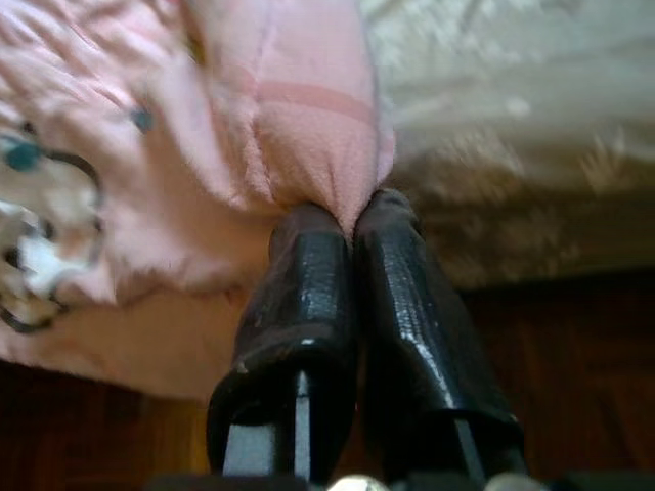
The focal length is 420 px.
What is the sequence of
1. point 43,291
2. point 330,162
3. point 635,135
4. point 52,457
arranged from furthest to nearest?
point 52,457
point 635,135
point 43,291
point 330,162

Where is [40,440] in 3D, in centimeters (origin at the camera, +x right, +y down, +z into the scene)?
(-57.2, 40.4, 82.9)

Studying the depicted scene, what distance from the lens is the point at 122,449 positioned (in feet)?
2.669

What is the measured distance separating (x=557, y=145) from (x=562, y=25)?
0.518 feet

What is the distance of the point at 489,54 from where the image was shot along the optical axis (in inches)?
17.33

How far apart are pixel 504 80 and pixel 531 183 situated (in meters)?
0.114

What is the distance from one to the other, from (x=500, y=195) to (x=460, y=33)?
19.0 cm

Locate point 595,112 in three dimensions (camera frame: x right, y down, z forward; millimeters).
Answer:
(280, -133, 414)

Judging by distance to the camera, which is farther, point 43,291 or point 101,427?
point 101,427

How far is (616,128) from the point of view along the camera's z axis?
41.2 centimetres

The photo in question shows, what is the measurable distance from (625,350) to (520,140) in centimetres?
69.2

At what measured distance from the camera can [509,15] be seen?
46.1 cm

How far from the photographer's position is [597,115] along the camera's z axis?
413 mm

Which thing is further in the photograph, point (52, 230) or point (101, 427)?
point (101, 427)

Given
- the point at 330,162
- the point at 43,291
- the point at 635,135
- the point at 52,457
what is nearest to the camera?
the point at 330,162

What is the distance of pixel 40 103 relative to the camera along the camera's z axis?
1.227 feet

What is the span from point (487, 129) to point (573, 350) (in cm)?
65.8

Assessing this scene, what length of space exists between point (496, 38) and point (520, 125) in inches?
4.54

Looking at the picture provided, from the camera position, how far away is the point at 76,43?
40.8 cm

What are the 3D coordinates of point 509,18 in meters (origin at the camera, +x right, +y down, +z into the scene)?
(0.213, -0.254, 0.460)

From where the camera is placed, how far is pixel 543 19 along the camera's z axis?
0.458 m

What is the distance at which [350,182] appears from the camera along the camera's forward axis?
7.9cm

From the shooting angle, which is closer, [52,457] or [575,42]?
[575,42]
